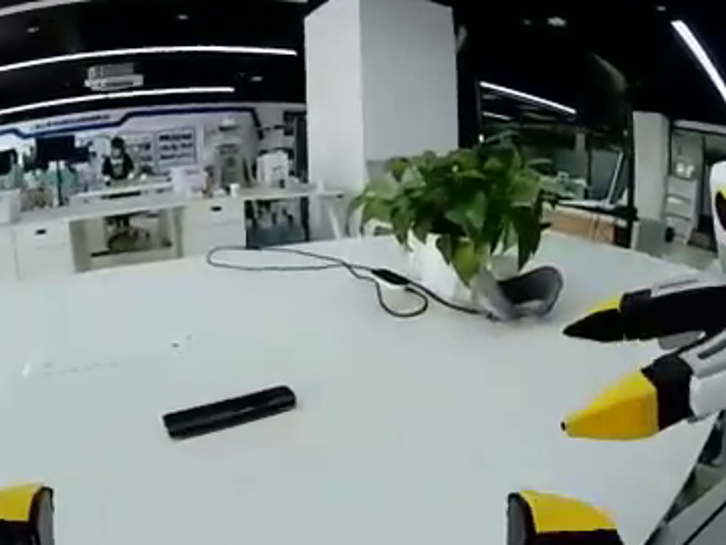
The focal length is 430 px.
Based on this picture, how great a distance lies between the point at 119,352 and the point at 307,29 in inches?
149.45

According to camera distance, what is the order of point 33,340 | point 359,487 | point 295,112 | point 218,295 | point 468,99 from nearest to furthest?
point 359,487
point 33,340
point 218,295
point 468,99
point 295,112

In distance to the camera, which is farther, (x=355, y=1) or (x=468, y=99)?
(x=468, y=99)

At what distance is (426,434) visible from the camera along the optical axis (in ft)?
1.402

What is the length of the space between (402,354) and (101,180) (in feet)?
14.968

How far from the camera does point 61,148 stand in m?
3.829

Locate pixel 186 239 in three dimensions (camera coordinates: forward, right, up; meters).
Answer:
(2.724, -1.194, 0.232)

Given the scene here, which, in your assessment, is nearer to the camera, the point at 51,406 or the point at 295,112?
the point at 51,406

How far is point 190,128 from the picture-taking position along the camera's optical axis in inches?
177.96

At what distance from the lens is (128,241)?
3595 millimetres

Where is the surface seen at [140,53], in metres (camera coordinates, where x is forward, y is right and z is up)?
(3.877, -2.402, 2.529)

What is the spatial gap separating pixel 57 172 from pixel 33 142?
87.0 cm

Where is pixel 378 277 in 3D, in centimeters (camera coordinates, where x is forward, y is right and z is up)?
(97.0, 3.5, -1.2)

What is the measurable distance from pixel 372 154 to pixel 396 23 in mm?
1121

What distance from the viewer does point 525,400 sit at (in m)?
0.490

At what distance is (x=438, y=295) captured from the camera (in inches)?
33.80

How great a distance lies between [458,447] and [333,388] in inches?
6.93

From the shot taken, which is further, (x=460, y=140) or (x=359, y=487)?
(x=460, y=140)

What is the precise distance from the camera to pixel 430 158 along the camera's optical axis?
33.50 inches

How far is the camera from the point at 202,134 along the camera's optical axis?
4.567m

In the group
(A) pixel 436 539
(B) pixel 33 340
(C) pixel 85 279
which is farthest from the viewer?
(C) pixel 85 279

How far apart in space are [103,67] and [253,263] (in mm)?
4464

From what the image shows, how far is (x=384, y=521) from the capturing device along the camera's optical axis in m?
0.308
